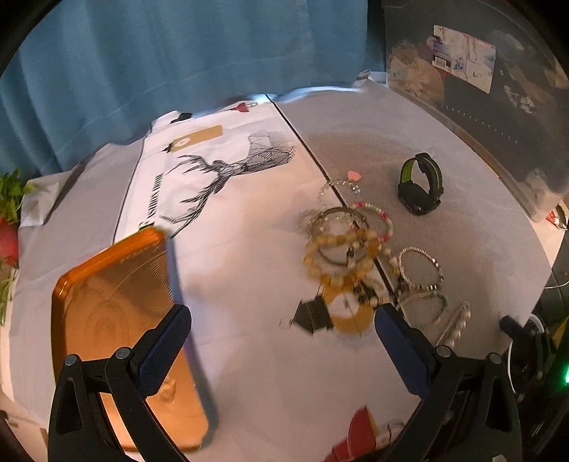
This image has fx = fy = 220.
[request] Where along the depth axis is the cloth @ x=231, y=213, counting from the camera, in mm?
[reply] approx. 254mm
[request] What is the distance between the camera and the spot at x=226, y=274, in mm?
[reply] approx. 211mm
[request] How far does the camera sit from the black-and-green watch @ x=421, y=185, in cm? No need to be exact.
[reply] approx. 25cm
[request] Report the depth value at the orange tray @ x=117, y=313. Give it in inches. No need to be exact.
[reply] approx. 8in
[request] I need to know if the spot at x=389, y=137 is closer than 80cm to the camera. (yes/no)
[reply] yes
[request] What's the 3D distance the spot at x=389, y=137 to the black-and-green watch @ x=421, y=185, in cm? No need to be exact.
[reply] approx. 12cm
